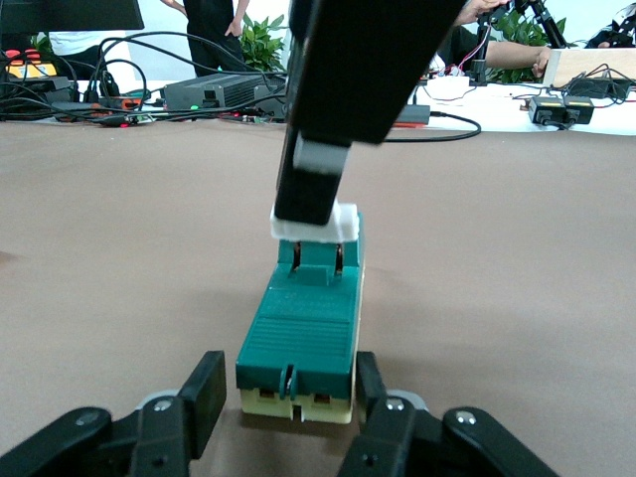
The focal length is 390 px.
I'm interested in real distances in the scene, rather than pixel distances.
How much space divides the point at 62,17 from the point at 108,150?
18.01 inches

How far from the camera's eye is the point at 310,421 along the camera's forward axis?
15.2 centimetres

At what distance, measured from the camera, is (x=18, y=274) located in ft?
0.817

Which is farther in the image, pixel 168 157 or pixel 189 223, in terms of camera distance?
pixel 168 157

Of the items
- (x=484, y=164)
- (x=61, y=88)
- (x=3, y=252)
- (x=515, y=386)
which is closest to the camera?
(x=515, y=386)

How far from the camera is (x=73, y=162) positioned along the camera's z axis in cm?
46.7

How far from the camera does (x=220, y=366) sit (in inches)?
5.91

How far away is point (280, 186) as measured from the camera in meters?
0.152

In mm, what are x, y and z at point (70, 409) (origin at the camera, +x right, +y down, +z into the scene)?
(-104, 69, 158)

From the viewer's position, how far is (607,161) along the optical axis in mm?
439

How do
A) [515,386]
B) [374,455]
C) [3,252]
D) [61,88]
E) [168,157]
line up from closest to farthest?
[374,455]
[515,386]
[3,252]
[168,157]
[61,88]

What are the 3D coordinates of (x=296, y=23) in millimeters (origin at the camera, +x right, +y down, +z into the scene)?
(-8, -71, 124)

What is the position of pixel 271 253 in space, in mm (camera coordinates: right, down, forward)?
(-34, 7, 268)

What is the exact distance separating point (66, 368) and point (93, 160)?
14.76 inches

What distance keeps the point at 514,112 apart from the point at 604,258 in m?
0.580

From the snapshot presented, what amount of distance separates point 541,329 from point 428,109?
497 mm

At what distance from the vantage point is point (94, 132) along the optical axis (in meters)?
0.605

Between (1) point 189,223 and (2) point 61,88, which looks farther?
(2) point 61,88

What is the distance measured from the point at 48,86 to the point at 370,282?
35.70 inches

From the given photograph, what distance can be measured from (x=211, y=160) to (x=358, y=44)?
0.394 metres

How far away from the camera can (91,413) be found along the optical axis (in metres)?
0.106

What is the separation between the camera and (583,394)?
16.1 cm

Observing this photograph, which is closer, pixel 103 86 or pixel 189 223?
pixel 189 223
